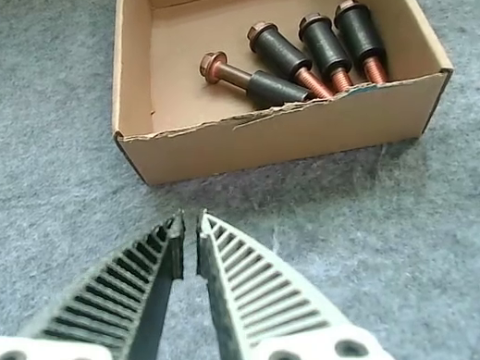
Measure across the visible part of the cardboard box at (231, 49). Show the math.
Physical size ≈ 15.0 cm
Edges: (114, 71), (423, 15)
Apparent size = √((423 - 114)² + (71 - 15)²) = 314 px
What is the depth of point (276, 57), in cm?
24.8
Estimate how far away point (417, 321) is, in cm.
17.3
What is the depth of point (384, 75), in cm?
23.0
